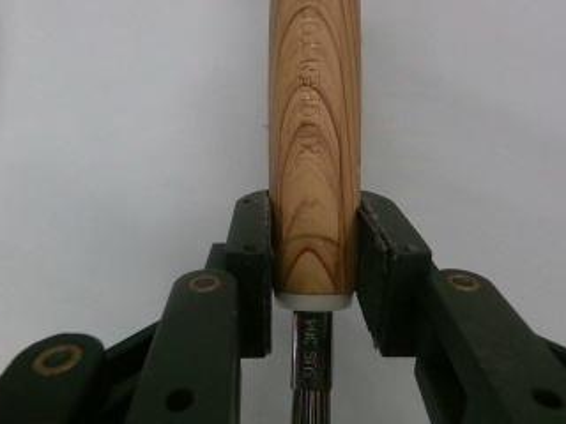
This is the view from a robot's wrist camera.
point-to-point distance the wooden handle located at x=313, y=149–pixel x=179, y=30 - 83 millimeters
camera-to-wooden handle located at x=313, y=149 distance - 89 millimeters
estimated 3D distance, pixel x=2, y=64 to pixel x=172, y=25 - 63 millimeters
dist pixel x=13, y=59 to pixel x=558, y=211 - 198 millimeters
